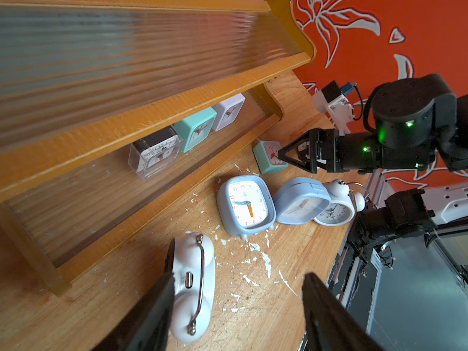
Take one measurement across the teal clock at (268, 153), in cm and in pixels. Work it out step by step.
True span ≈ 6.8 cm
Edges: (263, 141), (276, 172)
Span in the image = √((276 − 263)² + (172 − 141)²) = 34 px
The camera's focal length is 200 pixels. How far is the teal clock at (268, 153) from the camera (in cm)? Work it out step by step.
Distance from the camera = focal length × true span / span in the image = 200 × 6.8 / 34 = 40.0 cm
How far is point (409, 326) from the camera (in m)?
0.45
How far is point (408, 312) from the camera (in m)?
0.47
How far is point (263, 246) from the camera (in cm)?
34.7
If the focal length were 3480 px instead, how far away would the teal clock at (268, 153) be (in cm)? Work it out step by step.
Distance from the camera = focal length × true span / span in the image = 3480 × 6.8 / 34 = 696.0 cm
